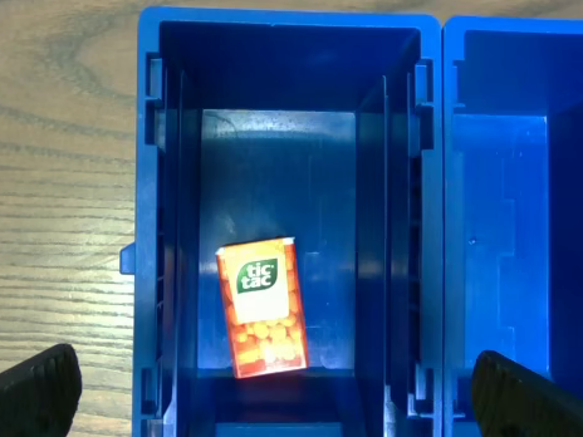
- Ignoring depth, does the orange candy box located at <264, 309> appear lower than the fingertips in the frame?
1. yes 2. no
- 2
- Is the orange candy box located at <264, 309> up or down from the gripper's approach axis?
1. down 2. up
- 1
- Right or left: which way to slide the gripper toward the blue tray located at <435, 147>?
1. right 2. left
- 1
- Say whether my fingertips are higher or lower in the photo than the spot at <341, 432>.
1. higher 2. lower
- 1
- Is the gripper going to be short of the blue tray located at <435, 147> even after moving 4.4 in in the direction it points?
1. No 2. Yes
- 1
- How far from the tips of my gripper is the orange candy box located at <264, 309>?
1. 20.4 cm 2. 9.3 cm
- 2
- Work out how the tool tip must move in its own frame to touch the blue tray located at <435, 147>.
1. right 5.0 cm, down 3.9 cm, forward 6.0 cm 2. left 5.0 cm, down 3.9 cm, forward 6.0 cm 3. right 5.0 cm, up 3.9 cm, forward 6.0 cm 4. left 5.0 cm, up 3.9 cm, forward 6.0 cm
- 3
